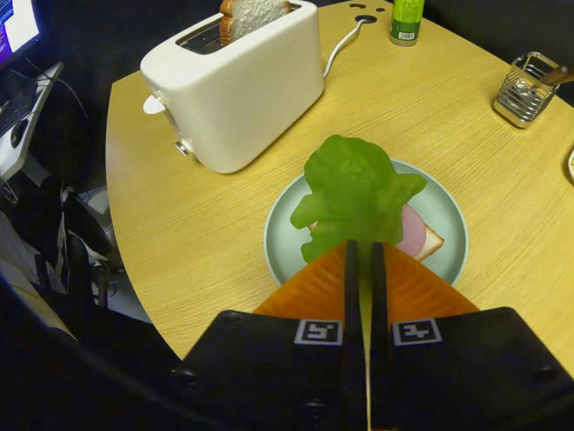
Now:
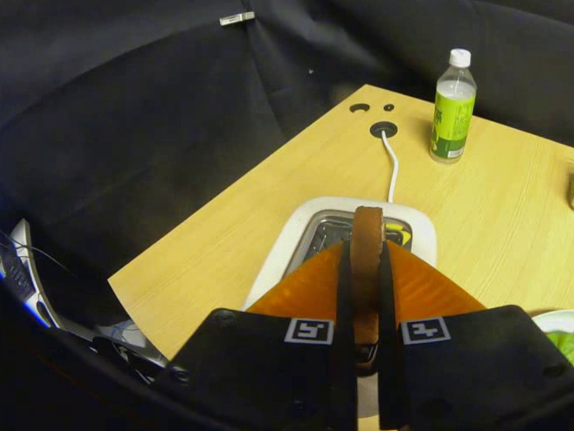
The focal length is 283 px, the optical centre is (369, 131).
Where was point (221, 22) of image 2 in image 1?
out of view
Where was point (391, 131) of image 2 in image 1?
[369, 20]
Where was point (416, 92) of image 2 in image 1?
hidden
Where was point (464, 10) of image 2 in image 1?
out of view
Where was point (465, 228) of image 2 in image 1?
[374, 81]
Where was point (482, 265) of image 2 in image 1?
[368, 105]
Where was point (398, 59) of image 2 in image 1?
out of view
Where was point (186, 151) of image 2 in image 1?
hidden
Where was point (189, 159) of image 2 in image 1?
hidden
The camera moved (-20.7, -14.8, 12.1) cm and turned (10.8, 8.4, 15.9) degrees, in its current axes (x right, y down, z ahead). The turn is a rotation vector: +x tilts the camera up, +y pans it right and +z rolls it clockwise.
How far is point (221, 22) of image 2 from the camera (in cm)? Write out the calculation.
Match in image 1: out of view, so can't triangulate
Depth ≈ 67.3 cm
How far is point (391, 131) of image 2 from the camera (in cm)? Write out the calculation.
Match in image 1: (369, 20)
Lens distortion: too large to triangulate
Depth ≈ 55.8 cm
